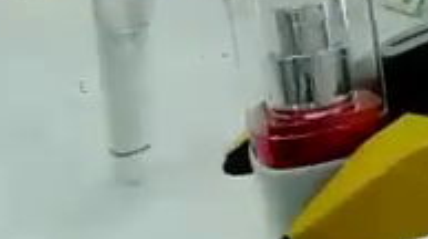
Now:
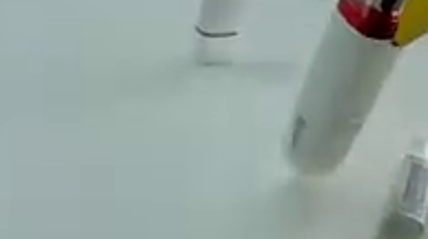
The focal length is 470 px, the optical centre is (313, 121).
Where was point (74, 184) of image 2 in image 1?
out of view
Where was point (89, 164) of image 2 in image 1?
out of view
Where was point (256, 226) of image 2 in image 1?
out of view
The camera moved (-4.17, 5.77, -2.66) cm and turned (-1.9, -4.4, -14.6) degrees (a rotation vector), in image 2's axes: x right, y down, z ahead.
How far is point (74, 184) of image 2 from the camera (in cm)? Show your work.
Same point in image 1: out of view, so can't triangulate
Depth ≈ 27.6 cm
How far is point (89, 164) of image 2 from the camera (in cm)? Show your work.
Same point in image 1: out of view, so can't triangulate
Depth ≈ 29.5 cm
